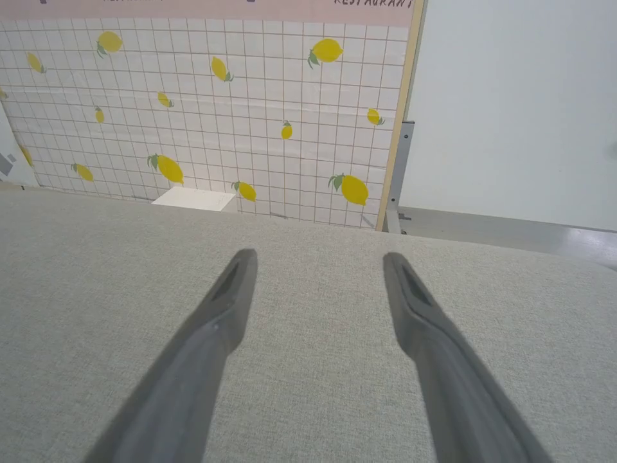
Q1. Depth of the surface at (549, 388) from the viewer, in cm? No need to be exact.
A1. 24 centimetres.

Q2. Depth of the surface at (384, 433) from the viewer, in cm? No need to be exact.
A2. 21 centimetres.

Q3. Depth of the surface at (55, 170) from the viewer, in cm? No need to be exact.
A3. 104 centimetres.

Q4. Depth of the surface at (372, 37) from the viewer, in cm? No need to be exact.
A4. 68 centimetres.

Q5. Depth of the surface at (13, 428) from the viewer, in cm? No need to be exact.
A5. 19 centimetres.

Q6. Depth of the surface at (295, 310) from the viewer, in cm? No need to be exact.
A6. 29 centimetres.

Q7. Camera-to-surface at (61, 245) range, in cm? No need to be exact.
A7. 36 centimetres.

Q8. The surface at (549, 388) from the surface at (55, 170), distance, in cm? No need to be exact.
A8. 135 centimetres.

